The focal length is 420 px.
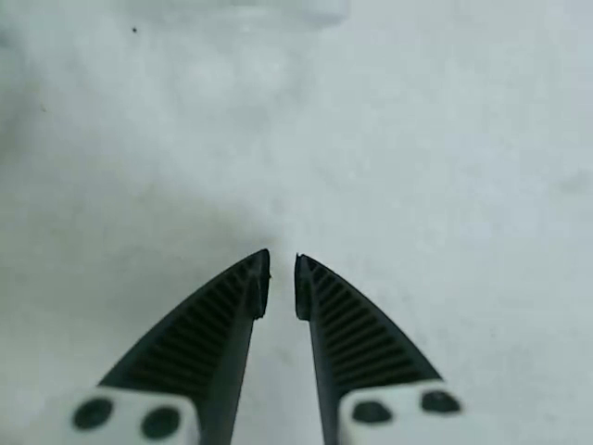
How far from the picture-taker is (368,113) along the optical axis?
13.6 cm

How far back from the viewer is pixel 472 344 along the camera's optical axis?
6.69 inches

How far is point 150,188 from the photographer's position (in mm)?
140

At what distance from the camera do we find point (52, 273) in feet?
0.474

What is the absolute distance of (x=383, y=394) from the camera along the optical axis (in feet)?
0.257

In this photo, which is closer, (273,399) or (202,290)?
(202,290)

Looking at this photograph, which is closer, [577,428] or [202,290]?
[202,290]

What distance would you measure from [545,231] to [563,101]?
45mm

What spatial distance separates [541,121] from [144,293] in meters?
0.150

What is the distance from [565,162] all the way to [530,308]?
5.8cm

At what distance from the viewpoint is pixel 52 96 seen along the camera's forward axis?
5.09 inches

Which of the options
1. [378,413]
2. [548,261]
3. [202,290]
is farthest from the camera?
[548,261]

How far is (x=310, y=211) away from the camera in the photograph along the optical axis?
146 mm

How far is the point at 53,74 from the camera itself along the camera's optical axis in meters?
0.128

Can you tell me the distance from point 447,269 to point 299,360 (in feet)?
0.218

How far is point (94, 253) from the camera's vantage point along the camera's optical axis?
0.473 ft

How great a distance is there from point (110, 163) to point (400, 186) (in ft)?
0.317

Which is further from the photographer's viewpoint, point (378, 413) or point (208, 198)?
point (208, 198)

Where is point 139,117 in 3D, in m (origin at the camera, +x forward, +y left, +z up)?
(0.133, 0.053, 0.034)

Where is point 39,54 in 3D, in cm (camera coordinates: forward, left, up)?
(12.4, 7.9, 5.0)

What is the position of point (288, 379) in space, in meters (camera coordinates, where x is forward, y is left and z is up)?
(0.165, 0.006, -0.062)

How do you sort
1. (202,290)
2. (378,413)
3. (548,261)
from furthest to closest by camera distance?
(548,261), (202,290), (378,413)

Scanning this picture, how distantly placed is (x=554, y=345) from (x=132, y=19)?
197 mm
